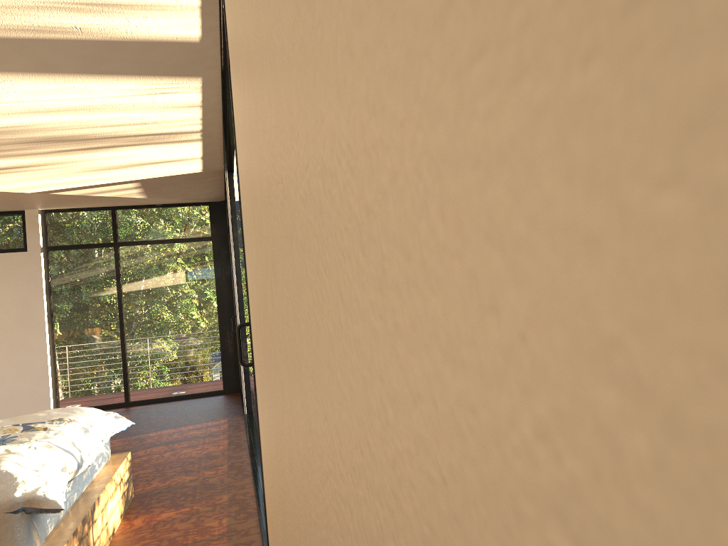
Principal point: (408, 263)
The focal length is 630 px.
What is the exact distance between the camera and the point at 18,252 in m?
7.41

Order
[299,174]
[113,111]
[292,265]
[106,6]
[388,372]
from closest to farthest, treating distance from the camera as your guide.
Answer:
[388,372] < [299,174] < [292,265] < [106,6] < [113,111]

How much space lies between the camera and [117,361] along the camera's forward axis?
25.3 feet

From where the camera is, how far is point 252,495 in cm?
356

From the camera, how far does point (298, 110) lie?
360 mm

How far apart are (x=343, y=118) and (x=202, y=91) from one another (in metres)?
4.14

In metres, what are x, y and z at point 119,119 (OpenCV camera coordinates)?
(-1.92, -0.95, 4.17)

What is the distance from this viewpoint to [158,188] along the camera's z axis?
6.54 metres

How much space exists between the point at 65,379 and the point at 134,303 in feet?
3.84

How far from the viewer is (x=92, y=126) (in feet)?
13.7

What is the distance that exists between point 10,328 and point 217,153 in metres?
3.79

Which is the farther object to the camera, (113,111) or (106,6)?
(113,111)

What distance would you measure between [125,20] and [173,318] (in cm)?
562

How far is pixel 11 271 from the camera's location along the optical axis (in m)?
7.38

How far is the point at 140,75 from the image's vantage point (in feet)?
11.6

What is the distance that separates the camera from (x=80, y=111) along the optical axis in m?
3.86

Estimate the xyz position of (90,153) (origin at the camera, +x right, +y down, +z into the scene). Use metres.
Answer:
(-2.40, -0.83, 4.75)

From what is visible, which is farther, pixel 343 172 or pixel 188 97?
pixel 188 97

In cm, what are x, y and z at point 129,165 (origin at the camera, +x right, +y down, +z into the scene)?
(-238, -84, 535)

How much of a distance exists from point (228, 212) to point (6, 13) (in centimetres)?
384

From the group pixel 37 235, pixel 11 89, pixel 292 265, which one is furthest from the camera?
pixel 37 235

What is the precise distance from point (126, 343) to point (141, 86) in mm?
4932

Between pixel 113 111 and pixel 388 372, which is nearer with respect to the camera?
pixel 388 372
